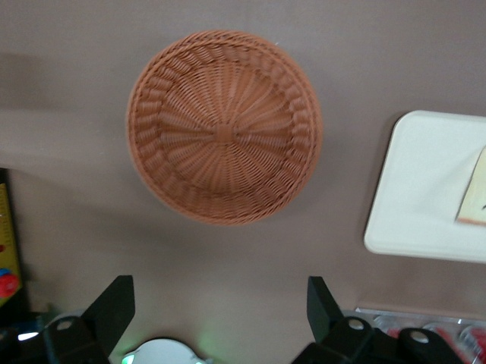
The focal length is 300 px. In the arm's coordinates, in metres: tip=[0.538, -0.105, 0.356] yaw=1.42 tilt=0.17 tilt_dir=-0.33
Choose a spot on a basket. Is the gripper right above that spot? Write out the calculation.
Basket: pixel (225, 125)
Where the gripper would land: (242, 149)
Offset right in the picture ≈ -0.028 m
Offset up in the picture ≈ 0.041 m
Picture right, in the arm's axes = (cos(yaw), sin(yaw)) = (cos(1.42), sin(1.42)) = (0.150, 0.989)
Picture up, in the arm's axes = (-sin(yaw), cos(yaw)) = (-0.989, 0.150)
Move = offset right * picture right + offset up * picture up = -0.028 * (0.150, 0.989) + 0.041 * (-0.989, 0.150) = (-0.045, -0.022) m
Goal = tip + move = (0.538, -0.105) + (-0.045, -0.022) = (0.493, -0.127) m
Length of the move = sqrt((-0.045)^2 + (-0.022)^2) = 0.050 m
Lined up (within 0.02 m)? 0.050 >= 0.02, so no
